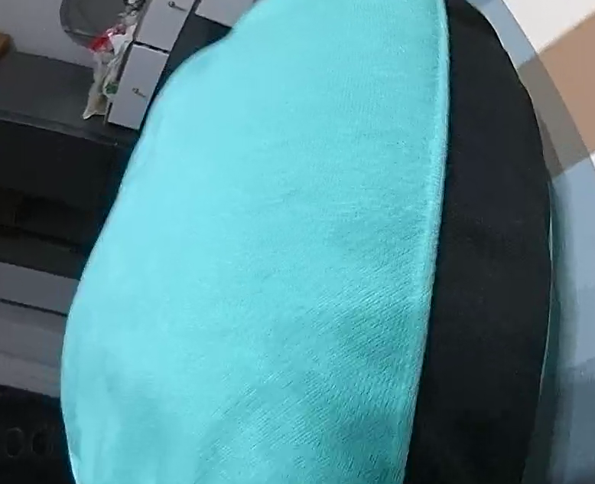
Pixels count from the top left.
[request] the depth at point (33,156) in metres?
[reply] 1.79
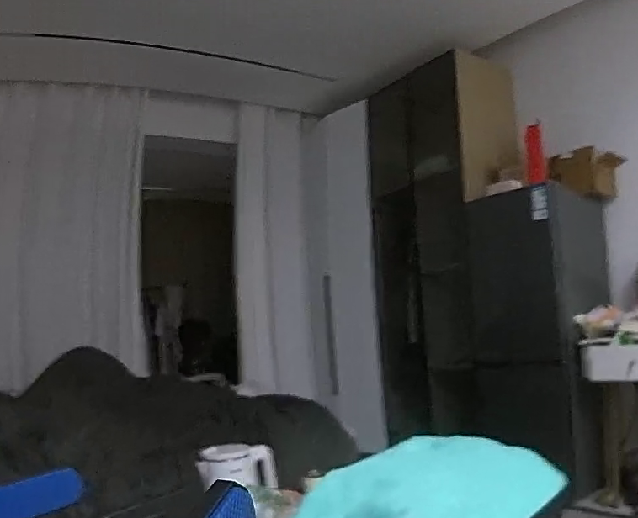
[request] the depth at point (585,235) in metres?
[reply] 2.00
